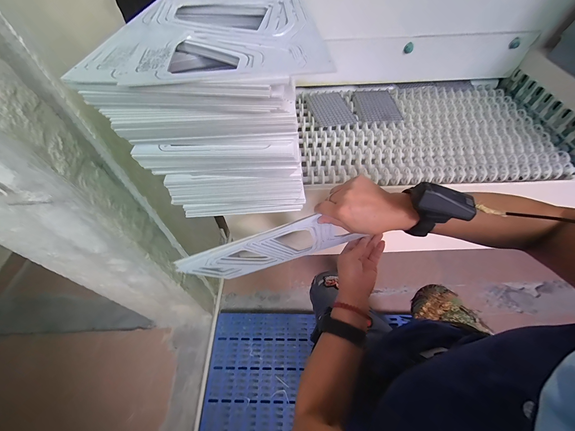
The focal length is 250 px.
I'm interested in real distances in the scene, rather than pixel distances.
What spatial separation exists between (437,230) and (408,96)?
59.9 centimetres

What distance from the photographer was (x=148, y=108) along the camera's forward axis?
0.217m

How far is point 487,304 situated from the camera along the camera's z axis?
129.7 cm

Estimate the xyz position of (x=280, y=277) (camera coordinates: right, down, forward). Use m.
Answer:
(-0.042, 0.350, 1.395)

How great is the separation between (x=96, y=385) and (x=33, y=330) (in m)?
0.619

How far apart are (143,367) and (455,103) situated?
1.682 m

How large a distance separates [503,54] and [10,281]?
7.940 ft

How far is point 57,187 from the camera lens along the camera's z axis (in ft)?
1.502

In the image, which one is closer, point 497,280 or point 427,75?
point 427,75

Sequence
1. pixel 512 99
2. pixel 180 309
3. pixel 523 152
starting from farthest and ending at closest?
1. pixel 180 309
2. pixel 512 99
3. pixel 523 152

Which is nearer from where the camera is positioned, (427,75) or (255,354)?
(427,75)

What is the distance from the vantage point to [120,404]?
42.60 inches

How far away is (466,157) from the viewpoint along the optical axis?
587 millimetres

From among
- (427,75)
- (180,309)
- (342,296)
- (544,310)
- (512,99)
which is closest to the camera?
(342,296)

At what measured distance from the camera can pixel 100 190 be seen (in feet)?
1.736

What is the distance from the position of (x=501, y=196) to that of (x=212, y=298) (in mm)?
1241

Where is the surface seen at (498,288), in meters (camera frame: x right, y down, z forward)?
(1.156, 0.399, 1.357)

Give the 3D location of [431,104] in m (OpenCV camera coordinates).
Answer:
(0.426, -0.329, 0.732)

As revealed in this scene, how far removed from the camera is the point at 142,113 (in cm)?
22.0

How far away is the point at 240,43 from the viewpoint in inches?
9.10

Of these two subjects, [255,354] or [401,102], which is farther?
[255,354]

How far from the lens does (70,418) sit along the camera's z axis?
0.953 metres

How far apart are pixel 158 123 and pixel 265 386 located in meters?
1.187
